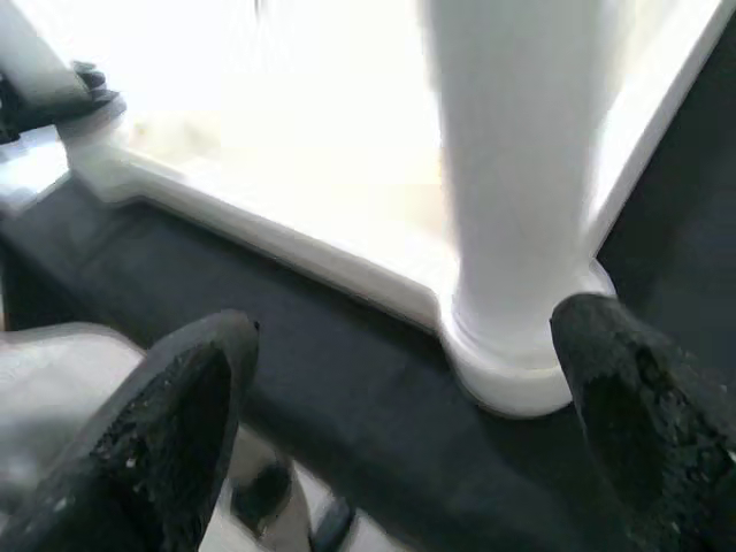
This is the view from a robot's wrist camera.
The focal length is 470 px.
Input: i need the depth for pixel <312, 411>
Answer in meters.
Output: 0.212 m
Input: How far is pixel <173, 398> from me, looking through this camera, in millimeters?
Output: 67 mm
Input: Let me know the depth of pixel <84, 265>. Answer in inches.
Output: 12.7 in
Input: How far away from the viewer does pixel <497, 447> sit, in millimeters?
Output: 181 mm
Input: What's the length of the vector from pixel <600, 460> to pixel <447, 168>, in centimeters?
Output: 7.3 cm
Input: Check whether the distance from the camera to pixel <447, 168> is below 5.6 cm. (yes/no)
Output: no
